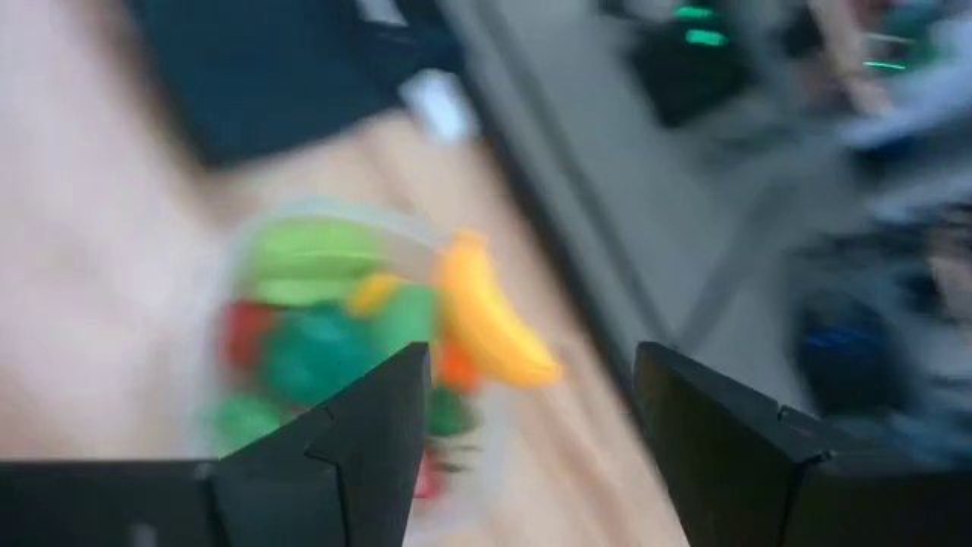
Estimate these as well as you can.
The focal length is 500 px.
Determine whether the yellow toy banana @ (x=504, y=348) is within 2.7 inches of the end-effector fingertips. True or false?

False

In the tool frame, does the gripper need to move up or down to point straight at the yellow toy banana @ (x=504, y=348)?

Down

